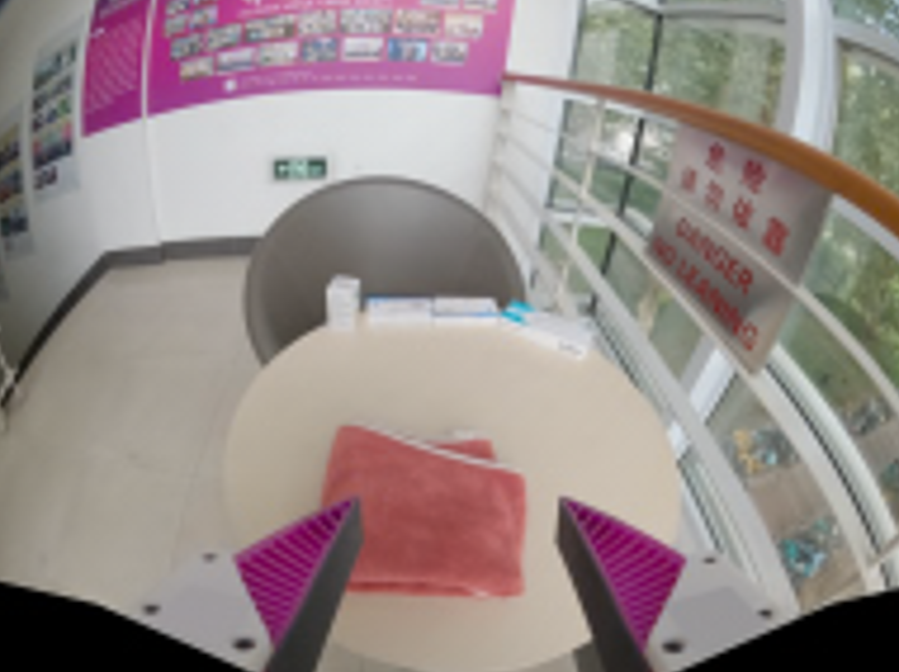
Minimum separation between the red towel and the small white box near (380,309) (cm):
26.6
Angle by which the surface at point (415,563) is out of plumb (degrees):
84
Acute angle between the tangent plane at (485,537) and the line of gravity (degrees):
70
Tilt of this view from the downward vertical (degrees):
52
